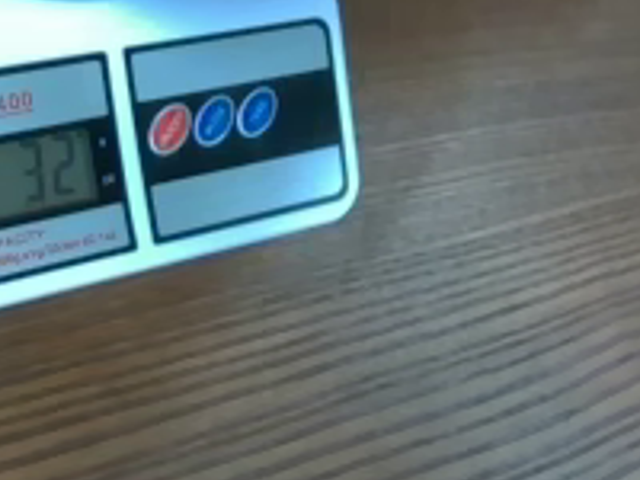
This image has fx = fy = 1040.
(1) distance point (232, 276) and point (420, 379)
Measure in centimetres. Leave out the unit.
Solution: 7.9
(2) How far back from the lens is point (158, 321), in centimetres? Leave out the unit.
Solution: 30.7
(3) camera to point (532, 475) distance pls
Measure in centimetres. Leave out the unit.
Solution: 38.4
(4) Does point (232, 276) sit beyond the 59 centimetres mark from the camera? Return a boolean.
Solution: false
